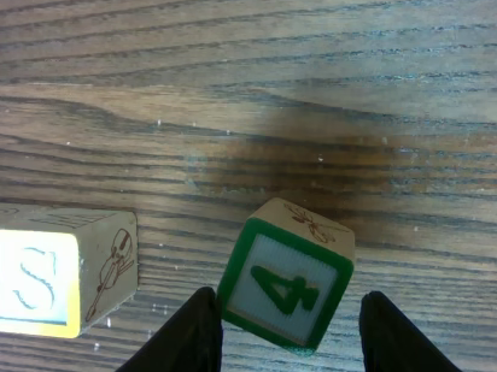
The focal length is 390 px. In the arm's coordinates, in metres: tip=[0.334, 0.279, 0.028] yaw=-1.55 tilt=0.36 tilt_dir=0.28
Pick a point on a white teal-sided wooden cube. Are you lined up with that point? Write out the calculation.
White teal-sided wooden cube: pixel (292, 260)
Spot straight below the gripper: (299, 311)
Offset right in the image ≈ -0.002 m
Offset up in the image ≈ 0.014 m
Image right, in the arm's axes = (cos(yaw), sin(yaw)) = (cos(-1.55), sin(-1.55)) = (0.021, -1.000)
Image up, in the arm's axes = (-sin(yaw), cos(yaw)) = (1.000, 0.021)
Move = offset right × image right + offset up × image up = -0.002 × (0.021, -1.000) + 0.014 × (1.000, 0.021) = (0.014, 0.002) m
New position = tip + move = (0.334, 0.279) + (0.014, 0.002) = (0.348, 0.281) m
Distance to move = √(0.014² + 0.002²) = 0.014 m
Lined up (within 0.02 m)? 0.014 < 0.02, so yes
